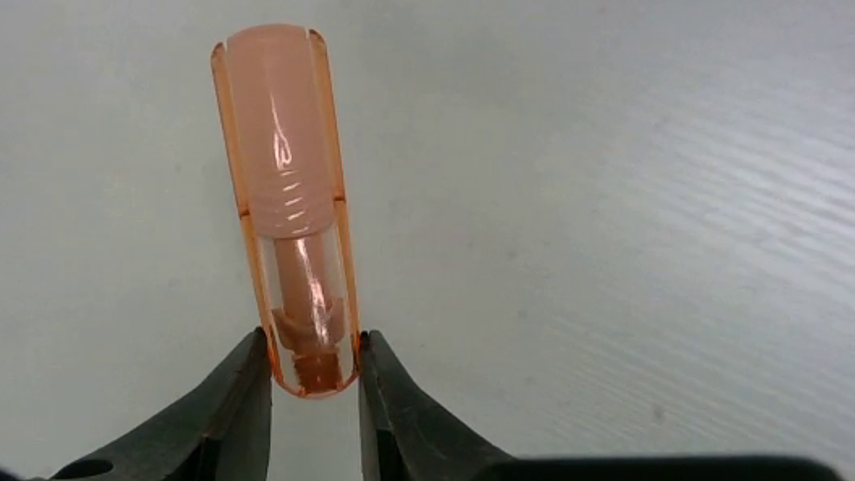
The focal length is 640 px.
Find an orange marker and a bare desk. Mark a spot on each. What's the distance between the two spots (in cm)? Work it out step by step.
Orange marker: pixel (289, 180), depth ≈ 14.4 cm
Bare desk: pixel (630, 114), depth ≈ 19.4 cm
Offset across the image ≈ 10.4 cm
Depth offset = 19.4 − 14.4 = 5.0 cm
Total distance = √(offset across the image² + depth offset²) = √(10.4² + 5.0²) = 11.5 cm
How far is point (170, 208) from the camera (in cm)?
24.4
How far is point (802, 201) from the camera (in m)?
0.179
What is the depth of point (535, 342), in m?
0.200
